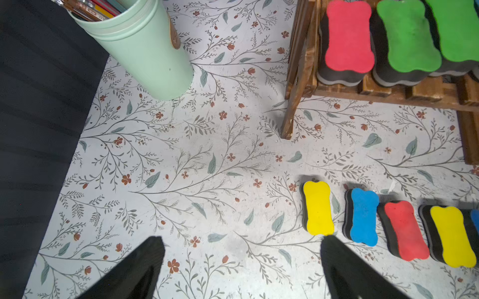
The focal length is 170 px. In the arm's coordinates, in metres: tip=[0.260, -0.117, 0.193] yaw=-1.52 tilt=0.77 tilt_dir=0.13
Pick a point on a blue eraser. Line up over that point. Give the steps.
Blue eraser: pixel (365, 199)
Going straight down, the gripper lands at: (247, 218)
Error right in the image ≈ 0.171 m
Error up in the image ≈ 0.025 m
Image right, in the arm's axes = (cos(yaw), sin(yaw)) = (cos(-1.52), sin(-1.52)) = (0.051, -0.999)
Image up, in the arm's axes = (-sin(yaw), cos(yaw)) = (0.999, 0.051)
Move = error right * image right + error up * image up = 0.171 * (0.051, -0.999) + 0.025 * (0.999, 0.051) = (0.034, -0.170) m
New position = tip + move = (0.260, -0.117) + (0.034, -0.170) = (0.294, -0.287) m
Distance to move = sqrt(0.034^2 + (-0.170)^2) = 0.173 m
Lined up already (within 0.02 m)? 0.173 >= 0.02, so no
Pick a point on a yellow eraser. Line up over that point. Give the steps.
Yellow eraser: pixel (318, 223)
Going straight down, the gripper lands at: (247, 218)
Error right in the image ≈ 0.101 m
Error up in the image ≈ -0.005 m
Image right, in the arm's axes = (cos(yaw), sin(yaw)) = (cos(-1.52), sin(-1.52)) = (0.051, -0.999)
Image up, in the arm's axes = (-sin(yaw), cos(yaw)) = (0.999, 0.051)
Move = error right * image right + error up * image up = 0.101 * (0.051, -0.999) + (-0.005) * (0.999, 0.051) = (0.000, -0.101) m
New position = tip + move = (0.260, -0.117) + (0.000, -0.101) = (0.260, -0.218) m
Distance to move = sqrt(0.000^2 + (-0.101)^2) = 0.101 m
Lined up already (within 0.02 m)? 0.101 >= 0.02, so no
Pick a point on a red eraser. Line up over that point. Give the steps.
Red eraser: pixel (350, 55)
Going straight down, the gripper lands at: (247, 218)
Error right in the image ≈ 0.089 m
Error up in the image ≈ 0.127 m
Image right, in the arm's axes = (cos(yaw), sin(yaw)) = (cos(-1.52), sin(-1.52)) = (0.051, -0.999)
Image up, in the arm's axes = (-sin(yaw), cos(yaw)) = (0.999, 0.051)
Move = error right * image right + error up * image up = 0.089 * (0.051, -0.999) + 0.127 * (0.999, 0.051) = (0.131, -0.082) m
New position = tip + move = (0.260, -0.117) + (0.131, -0.082) = (0.391, -0.199) m
Distance to move = sqrt(0.131^2 + (-0.082)^2) = 0.155 m
Lined up already (within 0.02 m)? 0.155 >= 0.02, so no
